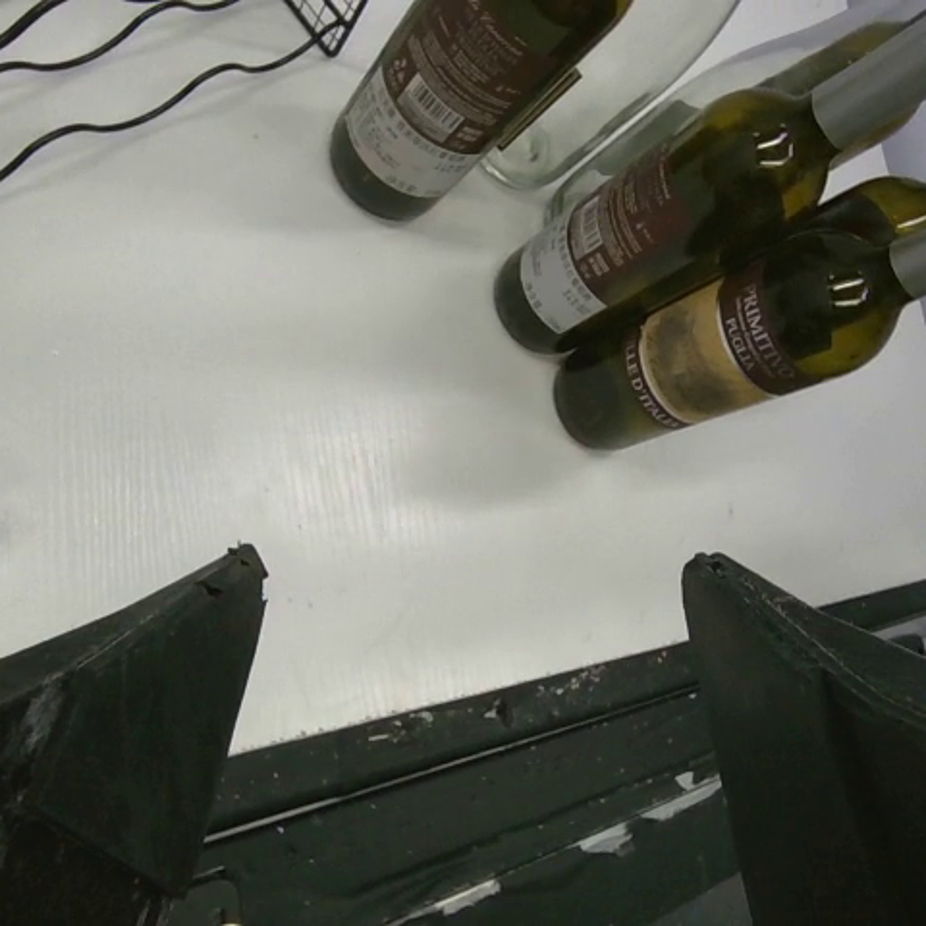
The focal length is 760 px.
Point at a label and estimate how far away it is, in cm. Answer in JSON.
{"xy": [587, 261], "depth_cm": 41.4}
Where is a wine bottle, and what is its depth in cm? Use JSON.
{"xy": [720, 191], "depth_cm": 34.9}
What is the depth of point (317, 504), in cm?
39.6
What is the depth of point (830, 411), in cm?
68.6
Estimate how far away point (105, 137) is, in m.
0.372
